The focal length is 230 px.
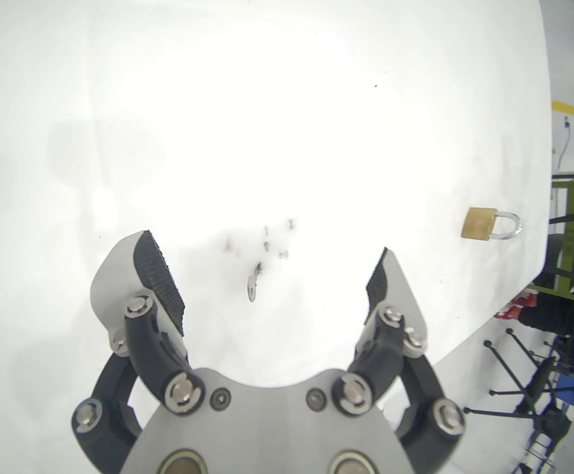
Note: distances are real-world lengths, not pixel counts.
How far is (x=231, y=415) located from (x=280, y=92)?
20.3cm

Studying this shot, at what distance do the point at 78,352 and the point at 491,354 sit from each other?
9.440 feet

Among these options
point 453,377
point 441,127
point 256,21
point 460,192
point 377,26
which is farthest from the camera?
point 453,377

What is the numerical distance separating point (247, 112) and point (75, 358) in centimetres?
21.4

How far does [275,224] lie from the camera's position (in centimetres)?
19.2

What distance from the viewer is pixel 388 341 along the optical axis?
7.9cm

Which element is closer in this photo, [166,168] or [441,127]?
[166,168]

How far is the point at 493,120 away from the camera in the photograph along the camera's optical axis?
32.9 cm

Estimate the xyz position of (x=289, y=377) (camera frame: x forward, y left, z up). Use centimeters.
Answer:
(22.3, -0.3, -14.1)

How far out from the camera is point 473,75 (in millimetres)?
294

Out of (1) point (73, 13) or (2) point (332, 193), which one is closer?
(1) point (73, 13)

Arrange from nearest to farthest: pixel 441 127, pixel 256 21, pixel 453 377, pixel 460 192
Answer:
pixel 256 21, pixel 441 127, pixel 460 192, pixel 453 377

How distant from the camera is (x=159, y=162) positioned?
147 mm

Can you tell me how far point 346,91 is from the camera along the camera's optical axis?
20.7cm

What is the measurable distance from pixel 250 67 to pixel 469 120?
30.5 centimetres

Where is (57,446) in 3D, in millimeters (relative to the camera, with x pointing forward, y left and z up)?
(137, 173, -159)

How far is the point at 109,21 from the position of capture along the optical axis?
122mm

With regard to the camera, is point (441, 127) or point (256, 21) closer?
point (256, 21)

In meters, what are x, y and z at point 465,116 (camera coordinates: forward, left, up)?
(0.296, -0.234, 0.158)

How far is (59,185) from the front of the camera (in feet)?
0.405

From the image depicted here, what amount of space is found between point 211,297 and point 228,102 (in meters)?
0.148

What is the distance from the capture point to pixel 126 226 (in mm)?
143

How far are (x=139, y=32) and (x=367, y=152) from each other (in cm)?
20.4
